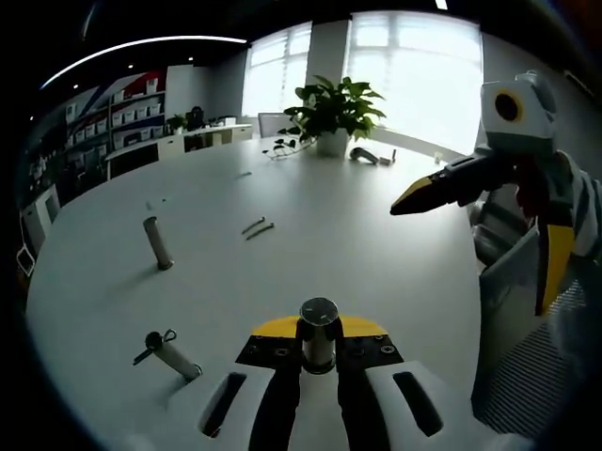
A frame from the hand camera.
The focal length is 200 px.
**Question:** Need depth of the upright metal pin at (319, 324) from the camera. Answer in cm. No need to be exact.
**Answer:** About 9 centimeters.

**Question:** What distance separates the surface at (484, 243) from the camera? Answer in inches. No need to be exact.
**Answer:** About 36 inches.

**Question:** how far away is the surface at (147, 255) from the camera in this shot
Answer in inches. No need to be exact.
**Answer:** About 8 inches.

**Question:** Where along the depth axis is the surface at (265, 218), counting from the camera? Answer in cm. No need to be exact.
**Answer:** About 32 centimeters.

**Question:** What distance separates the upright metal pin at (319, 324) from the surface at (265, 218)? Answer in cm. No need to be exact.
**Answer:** About 25 centimeters.

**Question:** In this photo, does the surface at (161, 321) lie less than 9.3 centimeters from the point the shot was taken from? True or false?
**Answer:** False.

